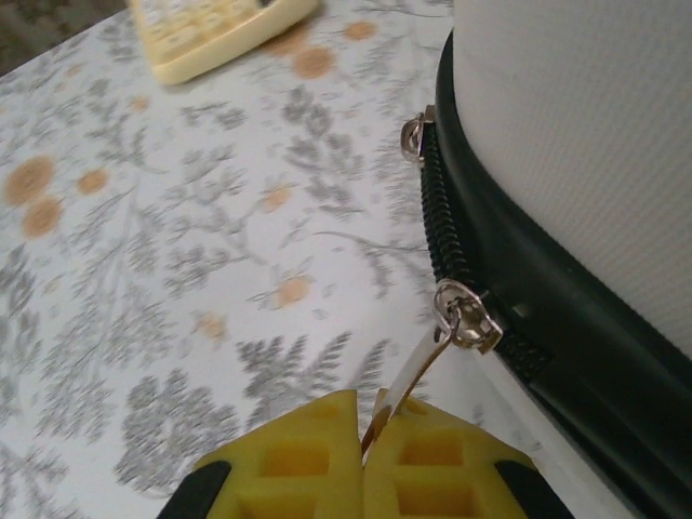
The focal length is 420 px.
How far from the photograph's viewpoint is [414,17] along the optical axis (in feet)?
0.91

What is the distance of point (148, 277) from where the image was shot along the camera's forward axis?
0.23 m

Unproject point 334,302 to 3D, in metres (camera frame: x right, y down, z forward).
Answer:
(-0.007, 0.020, 0.201)

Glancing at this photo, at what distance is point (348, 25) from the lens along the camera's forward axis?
0.943 feet

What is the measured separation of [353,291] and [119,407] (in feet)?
0.41

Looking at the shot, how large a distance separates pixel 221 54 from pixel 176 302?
17.4cm

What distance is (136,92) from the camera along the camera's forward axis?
0.31 metres

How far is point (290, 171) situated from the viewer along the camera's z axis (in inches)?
9.50

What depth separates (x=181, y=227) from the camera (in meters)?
0.24

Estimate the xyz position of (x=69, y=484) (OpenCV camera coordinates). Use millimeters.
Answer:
(-126, 102, 188)

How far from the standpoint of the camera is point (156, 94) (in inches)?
11.79

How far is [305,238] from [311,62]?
0.438ft

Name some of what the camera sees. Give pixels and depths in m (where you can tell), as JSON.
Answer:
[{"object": "slider", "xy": [465, 316], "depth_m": 0.076}, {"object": "black zipper", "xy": [441, 216]}]

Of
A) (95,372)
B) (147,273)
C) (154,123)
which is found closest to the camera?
(95,372)

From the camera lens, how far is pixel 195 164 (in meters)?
0.26

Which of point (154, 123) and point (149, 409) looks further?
point (154, 123)

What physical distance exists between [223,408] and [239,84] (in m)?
0.21

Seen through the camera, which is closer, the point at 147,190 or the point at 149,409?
the point at 149,409
